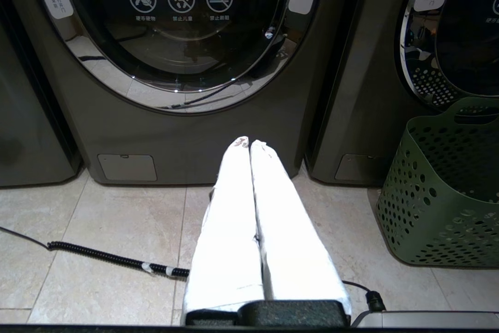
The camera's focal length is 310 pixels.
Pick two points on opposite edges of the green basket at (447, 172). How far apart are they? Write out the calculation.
Real size: about 38.0 cm
Endpoints: (447, 111), (447, 265)
Apparent size = 265 - 111 = 154 px
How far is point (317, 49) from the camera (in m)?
0.674
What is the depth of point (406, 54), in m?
0.646
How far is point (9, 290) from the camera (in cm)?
74.5
